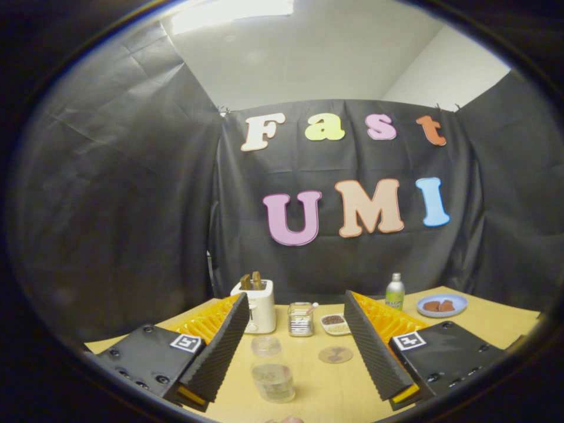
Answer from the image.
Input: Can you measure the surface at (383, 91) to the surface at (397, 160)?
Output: 199.2cm
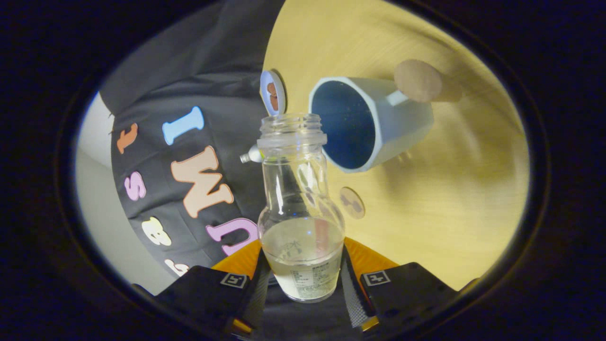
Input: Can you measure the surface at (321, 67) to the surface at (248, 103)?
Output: 62.7cm
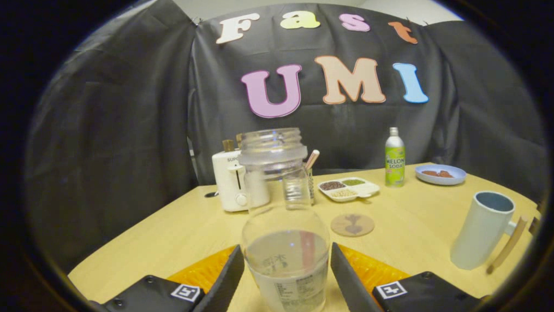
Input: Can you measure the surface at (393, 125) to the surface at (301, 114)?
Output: 46.8cm
